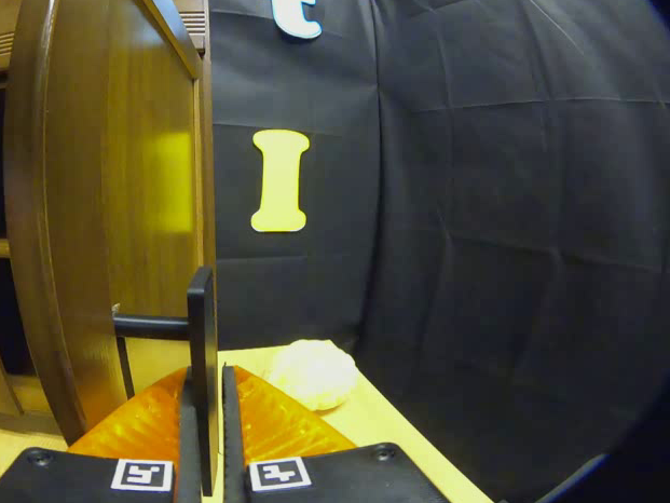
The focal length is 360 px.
point [422, 41] depth (from camera) - 85.4 centimetres
depth reading for point [345, 291] - 114.9 centimetres
lens-to-point [231, 266] distance - 94.5 centimetres
distance camera to point [346, 287] - 114.6 centimetres
